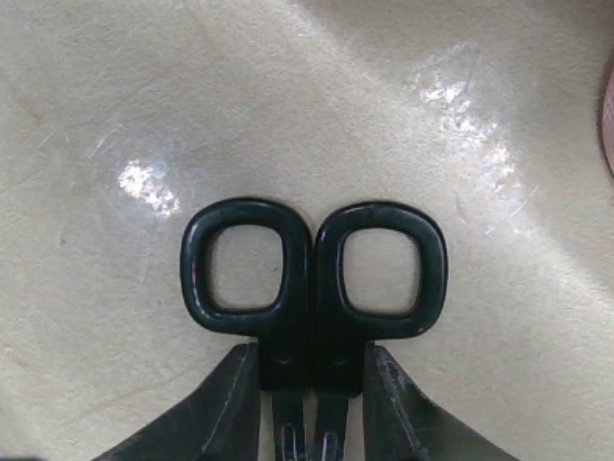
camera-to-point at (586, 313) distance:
14 centimetres.
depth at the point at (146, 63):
14 centimetres.
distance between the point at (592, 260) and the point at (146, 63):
11 centimetres.
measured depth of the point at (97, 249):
15 centimetres.
